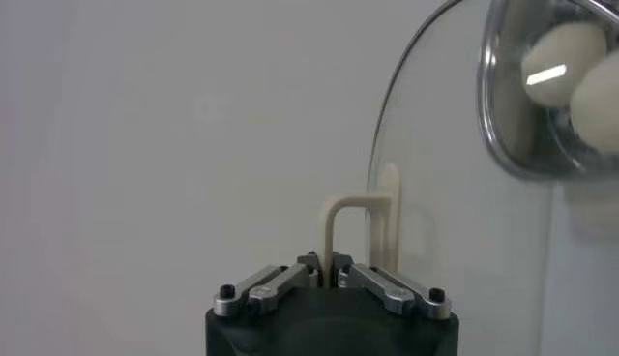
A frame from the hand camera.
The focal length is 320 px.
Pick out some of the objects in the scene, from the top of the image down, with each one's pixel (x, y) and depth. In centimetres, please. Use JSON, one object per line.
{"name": "white egg", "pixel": [552, 69], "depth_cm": 28.4}
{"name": "white egg", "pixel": [594, 103], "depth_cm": 22.6}

